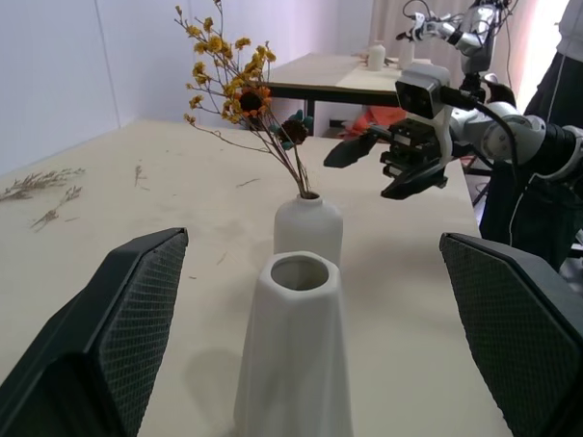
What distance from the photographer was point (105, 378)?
6.0 centimetres

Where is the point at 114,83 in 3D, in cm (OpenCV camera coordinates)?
(-43.0, -32.9, 91.3)

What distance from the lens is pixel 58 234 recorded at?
1.627 feet

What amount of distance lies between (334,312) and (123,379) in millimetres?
131

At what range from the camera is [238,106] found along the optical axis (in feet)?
1.03

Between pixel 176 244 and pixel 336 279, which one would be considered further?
pixel 336 279

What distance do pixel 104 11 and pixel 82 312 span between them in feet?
3.26

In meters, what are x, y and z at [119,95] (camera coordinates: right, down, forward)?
(-0.428, -0.305, 0.935)

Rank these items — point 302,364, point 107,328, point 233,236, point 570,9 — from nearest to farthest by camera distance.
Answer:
point 107,328 < point 302,364 < point 233,236 < point 570,9

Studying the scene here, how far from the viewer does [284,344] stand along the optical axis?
0.597 ft

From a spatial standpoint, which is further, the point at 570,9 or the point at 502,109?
the point at 570,9

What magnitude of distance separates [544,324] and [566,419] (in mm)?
15

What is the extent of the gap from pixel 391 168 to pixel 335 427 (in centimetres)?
30.1

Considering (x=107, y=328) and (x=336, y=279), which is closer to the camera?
(x=107, y=328)

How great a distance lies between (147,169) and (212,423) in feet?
1.78

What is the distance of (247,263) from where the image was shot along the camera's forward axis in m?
0.45

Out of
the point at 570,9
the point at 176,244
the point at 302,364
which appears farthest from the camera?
the point at 570,9

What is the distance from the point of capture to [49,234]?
1.624 ft

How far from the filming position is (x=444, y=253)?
10.7 centimetres

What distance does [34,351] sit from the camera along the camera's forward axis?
0.189 feet

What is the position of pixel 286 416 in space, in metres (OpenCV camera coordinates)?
(-0.003, 0.101, 0.193)

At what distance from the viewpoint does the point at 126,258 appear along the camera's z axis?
76mm

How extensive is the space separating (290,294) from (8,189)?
64.3 cm
